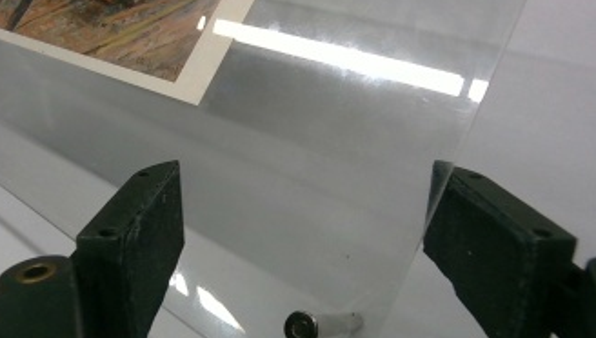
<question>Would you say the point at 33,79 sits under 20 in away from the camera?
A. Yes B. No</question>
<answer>A. Yes</answer>
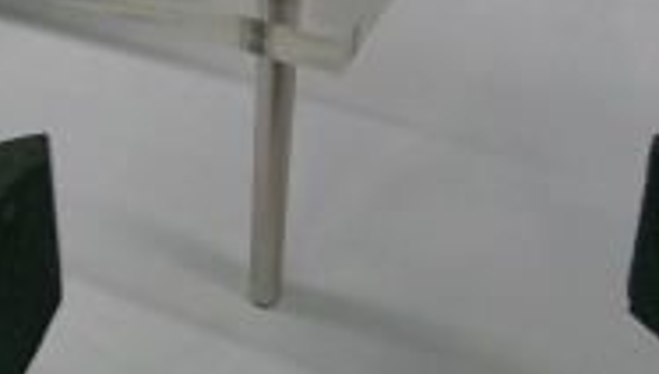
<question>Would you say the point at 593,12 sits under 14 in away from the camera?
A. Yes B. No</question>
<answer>A. Yes</answer>
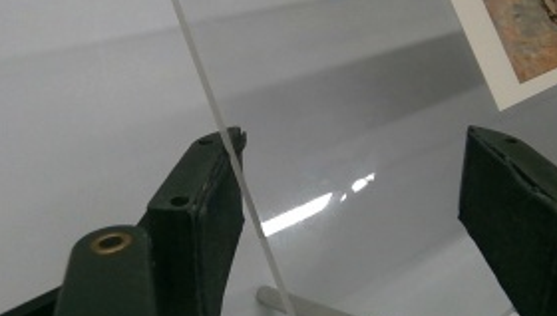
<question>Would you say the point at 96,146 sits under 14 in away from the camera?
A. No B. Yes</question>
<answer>B. Yes</answer>
